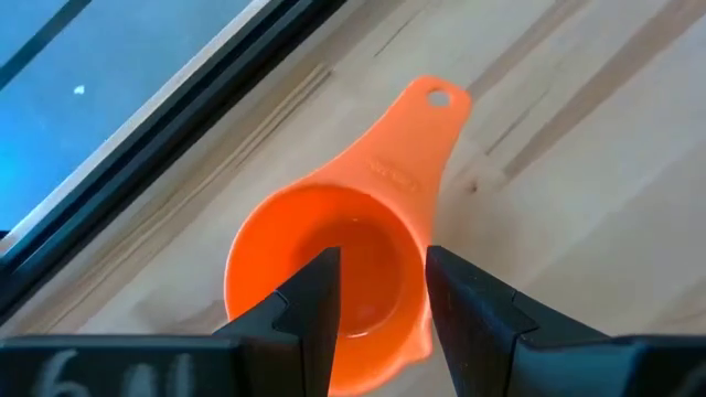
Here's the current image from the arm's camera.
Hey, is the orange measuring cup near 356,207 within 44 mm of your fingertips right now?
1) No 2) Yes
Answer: 1
